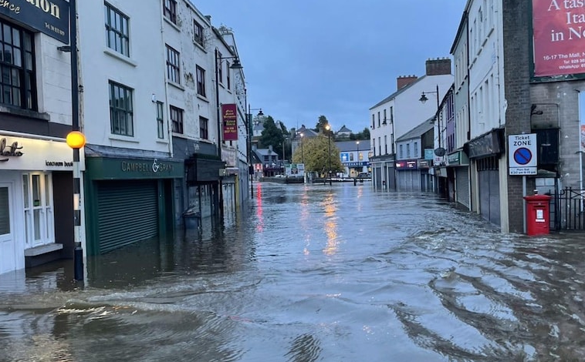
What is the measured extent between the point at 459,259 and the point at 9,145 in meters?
9.96

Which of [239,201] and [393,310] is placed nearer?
[393,310]

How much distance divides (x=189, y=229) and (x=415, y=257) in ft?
35.4

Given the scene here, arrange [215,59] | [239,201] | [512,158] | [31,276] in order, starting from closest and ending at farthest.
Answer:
[31,276], [512,158], [215,59], [239,201]

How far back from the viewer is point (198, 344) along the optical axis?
658 cm

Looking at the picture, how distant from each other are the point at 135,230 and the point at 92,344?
37.2 feet

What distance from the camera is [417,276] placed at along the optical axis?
10738mm

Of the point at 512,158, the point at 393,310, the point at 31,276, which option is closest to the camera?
the point at 393,310

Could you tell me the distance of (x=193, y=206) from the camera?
23.4 meters

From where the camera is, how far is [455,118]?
3301 centimetres

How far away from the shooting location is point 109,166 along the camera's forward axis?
14653 mm

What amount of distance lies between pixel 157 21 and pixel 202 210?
9.43 m

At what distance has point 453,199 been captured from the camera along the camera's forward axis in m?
36.4

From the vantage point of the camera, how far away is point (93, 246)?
47.2ft

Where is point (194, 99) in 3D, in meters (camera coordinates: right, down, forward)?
(-4.46, -3.68, 24.35)

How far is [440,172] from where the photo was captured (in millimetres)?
41944

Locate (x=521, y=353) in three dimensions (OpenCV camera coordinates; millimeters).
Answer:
(2525, 1917, 6075)

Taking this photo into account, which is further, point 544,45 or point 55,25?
point 544,45

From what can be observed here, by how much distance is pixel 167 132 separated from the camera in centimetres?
2044

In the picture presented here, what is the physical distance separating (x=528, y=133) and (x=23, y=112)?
43.6 feet

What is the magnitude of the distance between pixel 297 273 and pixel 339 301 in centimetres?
267

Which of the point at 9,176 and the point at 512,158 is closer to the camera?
the point at 9,176

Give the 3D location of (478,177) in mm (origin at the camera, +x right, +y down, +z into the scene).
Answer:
(8418, -151, 25028)
